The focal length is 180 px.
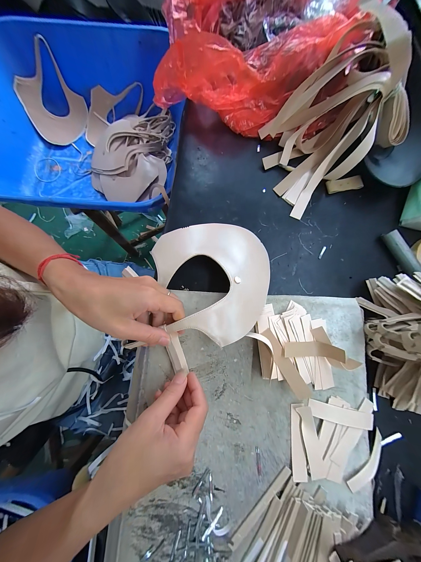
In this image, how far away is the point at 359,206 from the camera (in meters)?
0.310

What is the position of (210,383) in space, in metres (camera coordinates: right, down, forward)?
(0.000, 0.134, 0.236)

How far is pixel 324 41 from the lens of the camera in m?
0.246

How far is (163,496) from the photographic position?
0.706 feet

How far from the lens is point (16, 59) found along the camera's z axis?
513 millimetres

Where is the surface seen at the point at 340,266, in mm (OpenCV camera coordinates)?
(211, -24, 291)

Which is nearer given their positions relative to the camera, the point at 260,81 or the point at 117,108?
the point at 260,81

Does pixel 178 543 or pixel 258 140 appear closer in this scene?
pixel 178 543

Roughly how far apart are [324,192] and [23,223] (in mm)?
451

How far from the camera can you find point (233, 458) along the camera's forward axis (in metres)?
0.223

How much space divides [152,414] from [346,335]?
0.855ft

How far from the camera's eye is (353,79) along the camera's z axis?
0.252 m

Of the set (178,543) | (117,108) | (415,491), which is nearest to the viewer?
(178,543)

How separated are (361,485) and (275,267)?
0.292 meters

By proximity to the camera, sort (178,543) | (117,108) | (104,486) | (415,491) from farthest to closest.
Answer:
(117,108), (415,491), (178,543), (104,486)

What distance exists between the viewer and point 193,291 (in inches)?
9.93

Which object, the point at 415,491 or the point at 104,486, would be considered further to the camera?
the point at 415,491

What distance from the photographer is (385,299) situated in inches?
10.02

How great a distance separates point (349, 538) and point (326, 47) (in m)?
0.616

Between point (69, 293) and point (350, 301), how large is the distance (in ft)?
1.148

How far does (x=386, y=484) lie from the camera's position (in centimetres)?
24.5

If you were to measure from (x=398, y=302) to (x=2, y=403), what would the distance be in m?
0.469

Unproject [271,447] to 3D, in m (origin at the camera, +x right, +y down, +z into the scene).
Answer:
(0.077, 0.209, 0.226)
